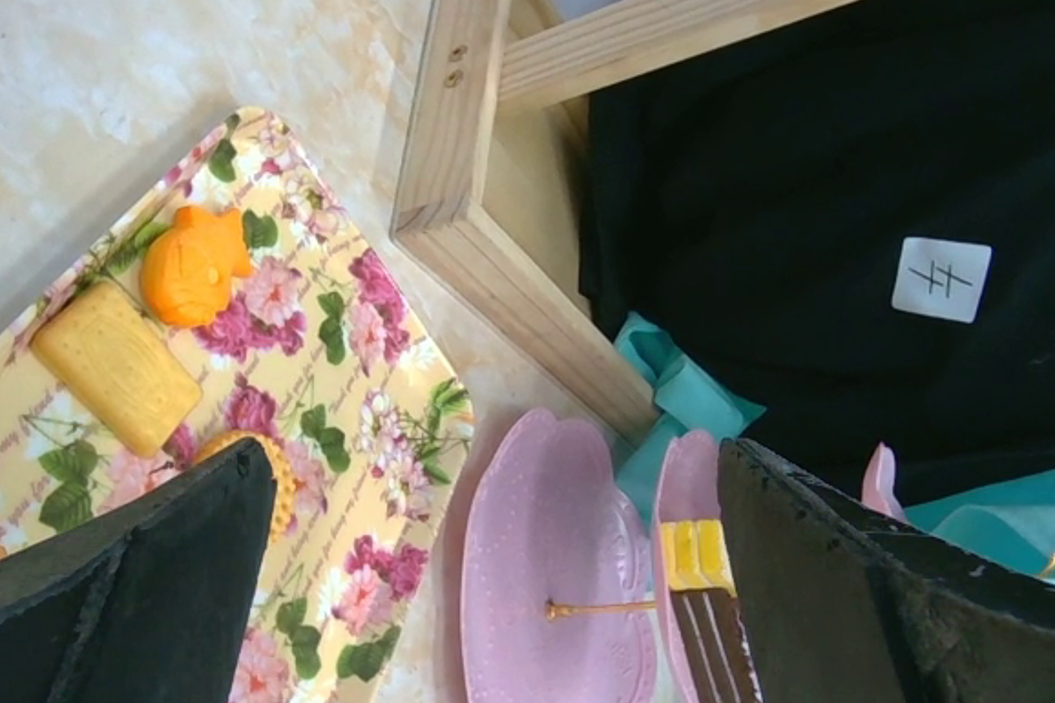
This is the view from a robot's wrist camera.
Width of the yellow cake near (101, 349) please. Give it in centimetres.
3.4 cm

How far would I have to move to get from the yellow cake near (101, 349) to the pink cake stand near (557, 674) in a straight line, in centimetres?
36.6 cm

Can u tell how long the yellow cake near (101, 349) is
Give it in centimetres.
5.5 cm

